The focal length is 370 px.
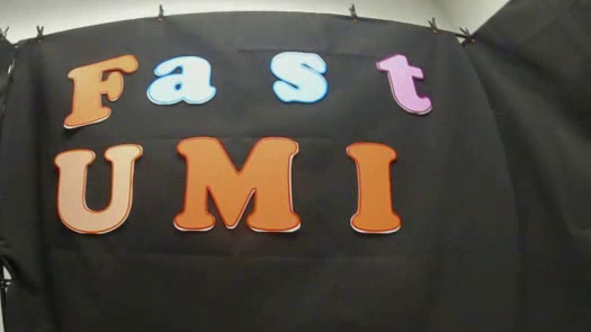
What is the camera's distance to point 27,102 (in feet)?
3.802

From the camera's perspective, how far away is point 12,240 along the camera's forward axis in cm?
99.8

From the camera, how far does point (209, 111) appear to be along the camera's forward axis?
120.5 centimetres

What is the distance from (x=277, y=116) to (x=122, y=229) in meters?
0.652

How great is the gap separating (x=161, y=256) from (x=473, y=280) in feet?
3.352

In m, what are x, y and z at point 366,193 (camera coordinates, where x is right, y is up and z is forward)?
(0.226, -0.090, 1.160)

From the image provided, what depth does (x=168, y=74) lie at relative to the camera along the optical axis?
49.32 inches

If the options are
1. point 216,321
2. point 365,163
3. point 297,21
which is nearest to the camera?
point 216,321

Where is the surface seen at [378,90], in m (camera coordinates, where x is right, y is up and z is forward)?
(0.314, 0.323, 1.320)

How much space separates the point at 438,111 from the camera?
1.330 metres

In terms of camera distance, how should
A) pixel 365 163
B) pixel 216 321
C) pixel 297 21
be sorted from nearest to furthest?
pixel 216 321, pixel 365 163, pixel 297 21

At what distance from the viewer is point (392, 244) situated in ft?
3.653

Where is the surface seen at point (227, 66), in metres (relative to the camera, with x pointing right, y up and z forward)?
(-0.220, 0.416, 1.281)

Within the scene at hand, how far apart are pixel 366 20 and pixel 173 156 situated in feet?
3.445

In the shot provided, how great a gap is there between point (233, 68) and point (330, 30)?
1.474 ft

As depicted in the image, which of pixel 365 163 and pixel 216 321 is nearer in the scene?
pixel 216 321

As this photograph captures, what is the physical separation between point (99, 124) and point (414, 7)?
5.100 ft

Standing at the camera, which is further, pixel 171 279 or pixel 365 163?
pixel 365 163

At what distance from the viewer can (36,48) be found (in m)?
1.266

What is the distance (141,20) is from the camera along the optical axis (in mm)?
1357

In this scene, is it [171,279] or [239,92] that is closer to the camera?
[171,279]

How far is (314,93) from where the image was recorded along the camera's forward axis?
4.177 feet

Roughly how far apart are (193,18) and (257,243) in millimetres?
1052
